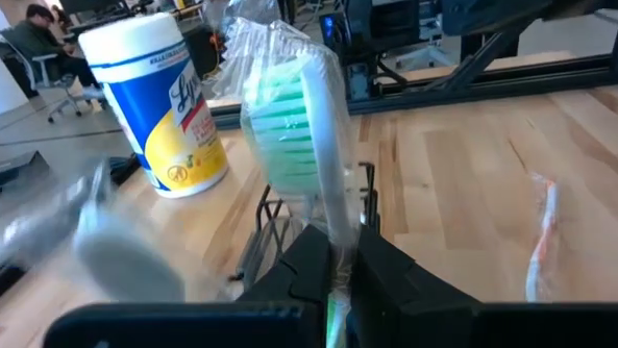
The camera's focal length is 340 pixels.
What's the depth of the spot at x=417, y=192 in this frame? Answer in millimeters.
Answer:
Maybe 363 mm.
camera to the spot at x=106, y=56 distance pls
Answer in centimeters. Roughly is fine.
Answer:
Its depth is about 35 cm.
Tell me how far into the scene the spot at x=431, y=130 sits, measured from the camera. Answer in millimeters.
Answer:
It's 472 mm away.
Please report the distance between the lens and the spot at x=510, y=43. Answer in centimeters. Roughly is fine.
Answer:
It's about 47 cm away.
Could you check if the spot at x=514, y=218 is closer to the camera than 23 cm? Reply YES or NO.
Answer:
NO
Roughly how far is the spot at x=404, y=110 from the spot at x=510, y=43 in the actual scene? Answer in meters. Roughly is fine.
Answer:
Around 0.17 m, point to point.
